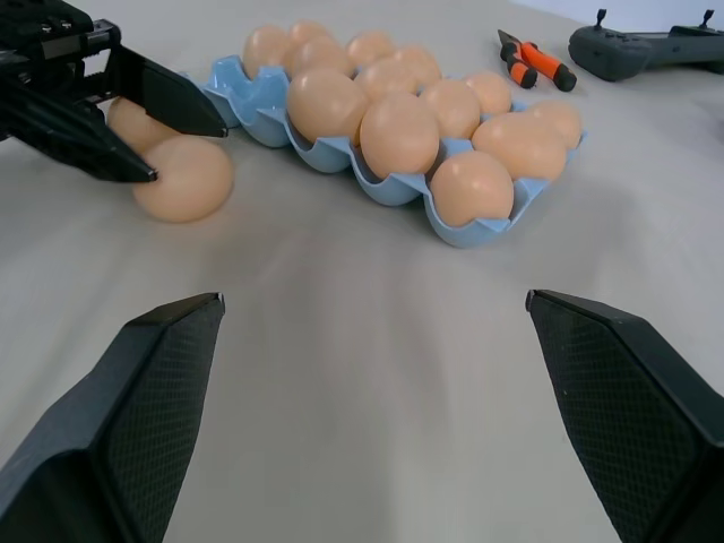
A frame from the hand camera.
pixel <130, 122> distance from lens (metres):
0.243
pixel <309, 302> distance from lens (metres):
0.198
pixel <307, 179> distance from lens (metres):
0.270
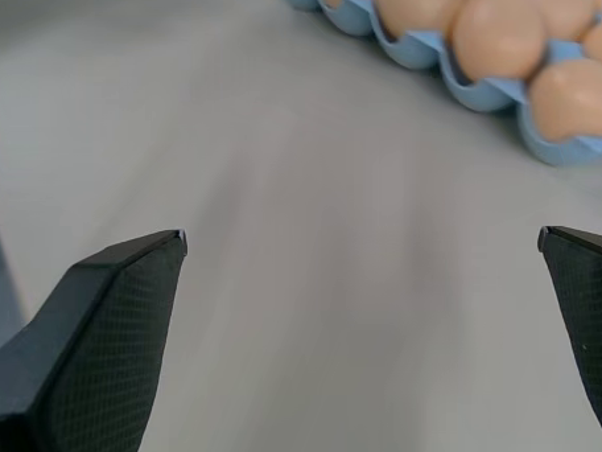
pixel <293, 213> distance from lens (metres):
0.213
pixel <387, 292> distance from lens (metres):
0.188
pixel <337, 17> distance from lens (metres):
0.282
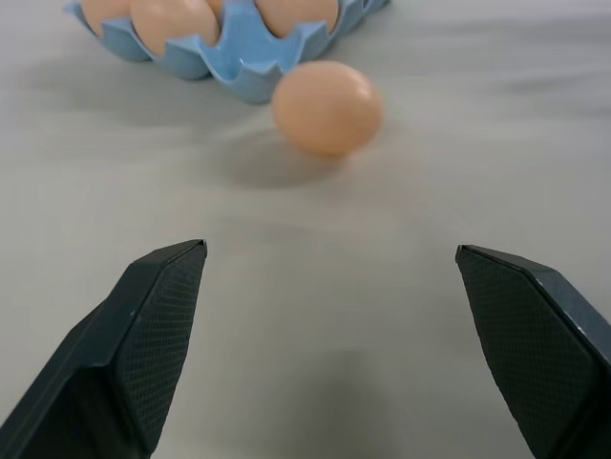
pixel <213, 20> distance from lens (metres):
0.197
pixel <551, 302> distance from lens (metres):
0.065
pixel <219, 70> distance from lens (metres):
0.189
